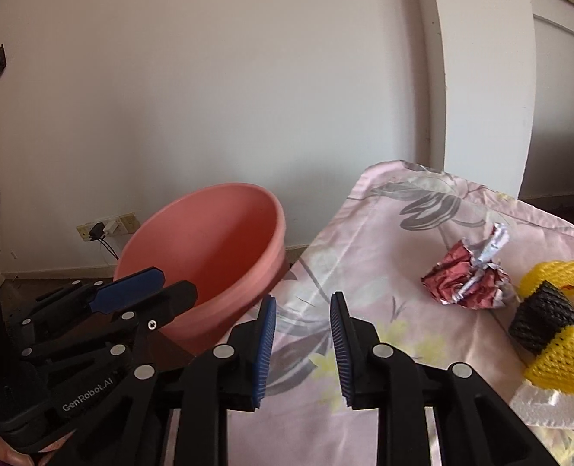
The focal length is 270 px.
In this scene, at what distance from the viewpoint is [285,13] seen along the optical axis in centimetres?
44.2

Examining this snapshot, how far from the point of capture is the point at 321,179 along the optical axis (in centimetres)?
72.4

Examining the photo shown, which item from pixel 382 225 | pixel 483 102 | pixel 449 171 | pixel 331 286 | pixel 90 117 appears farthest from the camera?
pixel 90 117

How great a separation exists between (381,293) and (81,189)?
1105 mm

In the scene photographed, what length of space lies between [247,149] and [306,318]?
56.6 cm

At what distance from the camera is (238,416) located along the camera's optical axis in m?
0.160

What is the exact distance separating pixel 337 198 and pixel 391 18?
521 millimetres

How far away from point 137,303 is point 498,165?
0.736m

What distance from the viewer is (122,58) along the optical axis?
0.506m

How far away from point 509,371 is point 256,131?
68.2 cm

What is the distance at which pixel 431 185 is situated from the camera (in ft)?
0.974

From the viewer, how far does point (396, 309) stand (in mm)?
203

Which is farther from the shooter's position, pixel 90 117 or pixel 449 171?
pixel 90 117

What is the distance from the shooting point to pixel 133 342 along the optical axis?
0.094m

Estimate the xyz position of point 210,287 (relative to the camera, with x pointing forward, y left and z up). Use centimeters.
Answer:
(43.4, 13.0, -9.2)

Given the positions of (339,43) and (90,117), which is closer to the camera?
(339,43)

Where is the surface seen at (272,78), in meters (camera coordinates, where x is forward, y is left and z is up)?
(0.553, 0.039, 0.364)

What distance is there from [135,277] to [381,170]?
0.321 meters

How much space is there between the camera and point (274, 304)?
0.387 feet

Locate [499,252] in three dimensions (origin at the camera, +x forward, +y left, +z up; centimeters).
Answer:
(20.6, -21.4, -1.9)

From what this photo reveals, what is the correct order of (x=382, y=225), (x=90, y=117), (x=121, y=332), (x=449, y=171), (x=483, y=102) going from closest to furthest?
(x=121, y=332), (x=382, y=225), (x=483, y=102), (x=449, y=171), (x=90, y=117)

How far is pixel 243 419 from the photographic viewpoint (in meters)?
0.159

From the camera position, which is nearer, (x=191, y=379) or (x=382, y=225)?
(x=191, y=379)
